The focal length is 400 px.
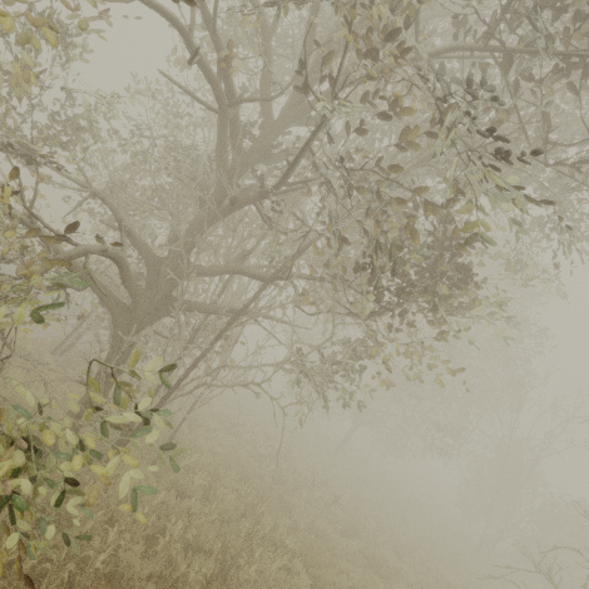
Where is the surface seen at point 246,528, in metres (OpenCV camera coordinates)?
(-0.95, 4.54, 8.06)

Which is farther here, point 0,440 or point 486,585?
point 486,585

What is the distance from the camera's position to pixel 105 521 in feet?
20.7

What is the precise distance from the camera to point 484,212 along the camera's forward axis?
10.9ft

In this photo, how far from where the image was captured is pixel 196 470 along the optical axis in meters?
9.31

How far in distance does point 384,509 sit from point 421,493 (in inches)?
470

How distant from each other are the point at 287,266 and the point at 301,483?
9227mm

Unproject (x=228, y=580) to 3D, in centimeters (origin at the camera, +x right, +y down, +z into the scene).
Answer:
(-112, 479, 698)

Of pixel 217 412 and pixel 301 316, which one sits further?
pixel 301 316

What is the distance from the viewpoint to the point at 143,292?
22.2 feet

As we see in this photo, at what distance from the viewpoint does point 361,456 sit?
26.3 m

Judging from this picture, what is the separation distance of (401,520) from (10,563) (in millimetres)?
16474

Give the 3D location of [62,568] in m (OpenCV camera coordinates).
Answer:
(-2.64, 3.08, 4.65)

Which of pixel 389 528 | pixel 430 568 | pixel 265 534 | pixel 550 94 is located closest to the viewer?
pixel 550 94

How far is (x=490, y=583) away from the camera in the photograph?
59.3 ft

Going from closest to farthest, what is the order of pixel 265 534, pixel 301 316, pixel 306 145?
pixel 306 145, pixel 265 534, pixel 301 316

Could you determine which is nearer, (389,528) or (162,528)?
(162,528)

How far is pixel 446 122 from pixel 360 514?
1476 centimetres

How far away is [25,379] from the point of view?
8298mm

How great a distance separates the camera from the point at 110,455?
3.01m

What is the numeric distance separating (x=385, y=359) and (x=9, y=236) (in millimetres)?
4519

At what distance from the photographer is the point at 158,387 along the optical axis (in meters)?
8.14

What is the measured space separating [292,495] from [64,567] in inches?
342
